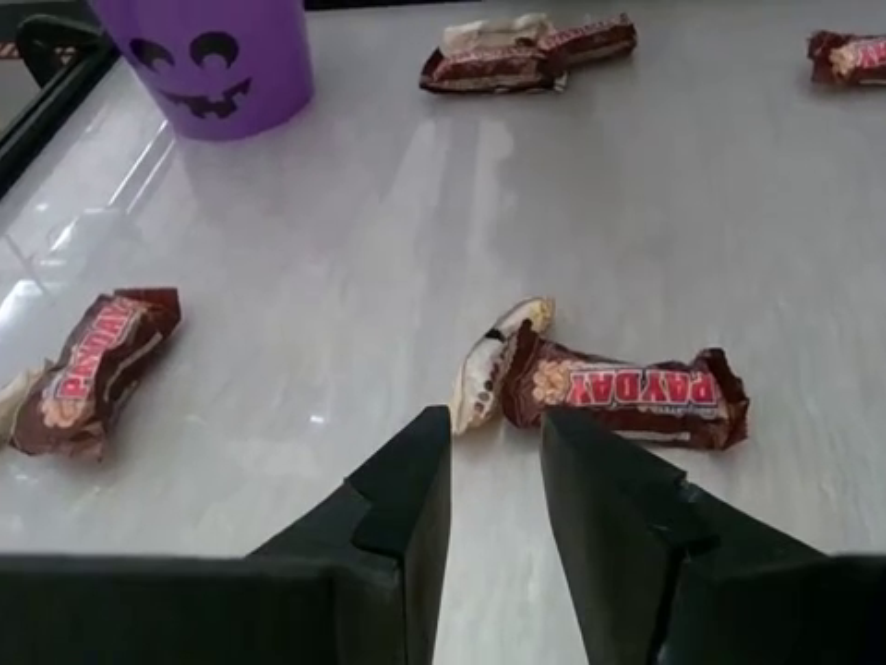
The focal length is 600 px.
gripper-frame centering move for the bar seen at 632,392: right by 2.5 inches, down by 1.7 inches
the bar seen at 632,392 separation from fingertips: 5.6 inches
